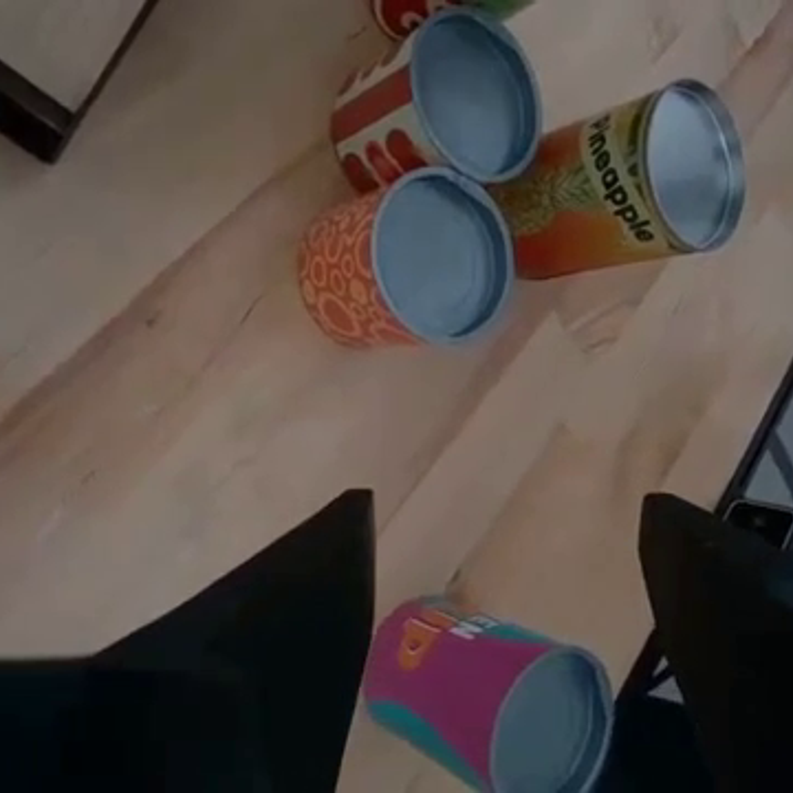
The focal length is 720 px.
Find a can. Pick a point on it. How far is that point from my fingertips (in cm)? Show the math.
Where the fingertips would meet: pixel (517, 527), depth ~ 11.0 cm
Can: pixel (435, 106), depth ~ 25.9 cm
Forward = object depth - fingertip depth = 25.9 - 11.0 = 14.9 cm
Right of the fingertips ~ -1.6 cm
Down from the fingertips ~ -12.7 cm
Distance = sqrt(forward**2 + right**2 + down**2) = sqrt(14.9**2 + (-1.6)**2 + (-12.7)**2) = 19.6 cm
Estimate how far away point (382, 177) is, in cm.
28.2
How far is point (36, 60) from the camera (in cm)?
18.7
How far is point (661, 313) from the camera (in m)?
0.433
